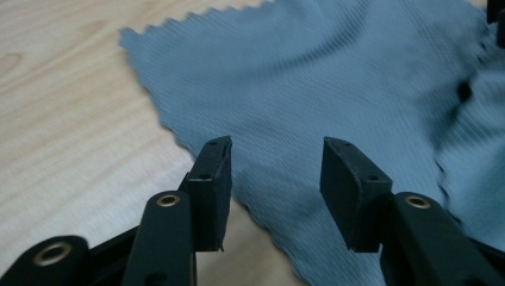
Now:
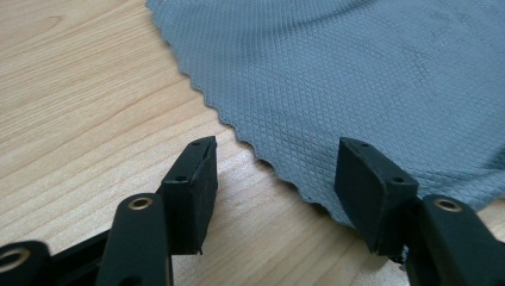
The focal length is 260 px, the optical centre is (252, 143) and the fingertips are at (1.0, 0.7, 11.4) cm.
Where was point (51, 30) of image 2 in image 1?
[11, 73]
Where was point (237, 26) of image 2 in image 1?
[219, 64]
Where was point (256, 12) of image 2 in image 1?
[239, 47]
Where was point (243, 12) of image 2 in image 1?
[225, 47]
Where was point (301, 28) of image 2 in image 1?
[287, 67]
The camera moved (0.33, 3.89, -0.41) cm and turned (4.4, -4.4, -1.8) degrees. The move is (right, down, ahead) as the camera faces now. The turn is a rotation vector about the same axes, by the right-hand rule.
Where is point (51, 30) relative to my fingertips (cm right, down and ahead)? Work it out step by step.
In image 1: (11, 73)
Lens distortion: small
Corrected for the turn = (11, 73) rotated by (-4.4, 4.4, 1.8) degrees = (51, 91)
Parallax in y = 91 - 30 = 61 px
Pixels from centre = 91 - 143 = -52 px
Depth = (focal length * move down - pixels from centre * move ahead) / parallax = (260 * 3.89 - (-52) * (-0.41)) / 61 = (1011.4 - 21.32) / 61 = 990.08 / 61 = 16.2 cm
Right of the camera ~ -12.7 cm
Down from the camera ~ -7.1 cm
From the fingertips = (right, down, depth) - fingertips = (-12.7, -7.1, 16.2) - (1.0, 0.7, 11.4) = (-13.7, -7.8, 4.8) cm
Between the fingers? no
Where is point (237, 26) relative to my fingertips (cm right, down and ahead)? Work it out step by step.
In image 1: (219, 64)
Lens distortion: small
Corrected for the turn = (219, 64) rotated by (-4.4, 4.4, 1.8) degrees = (242, 85)
Parallax in y = 85 - 26 = 59 px
Pixels from centre = 85 - 143 = -58 px
Depth = (focal length * move down - pixels from centre * move ahead) / parallax = (260 * 3.89 - (-58) * (-0.41)) / 59 = (1011.4 - 23.78) / 59 = 987.62 / 59 = 16.7 cm
Right of the camera = (x - centre x) * depth / focal length = (237 - 252) * 16.7 / 260 = -1.0 cm
Down from the camera = (y - centre y) * depth / focal length = (26 - 143) * 16.7 / 260 = -7.5 cm
From the fingertips = (right, down, depth) - fingertips = (-1.0, -7.5, 16.7) - (1.0, 0.7, 11.4) = (-2.0, -8.2, 5.3) cm
Between the fingers? no
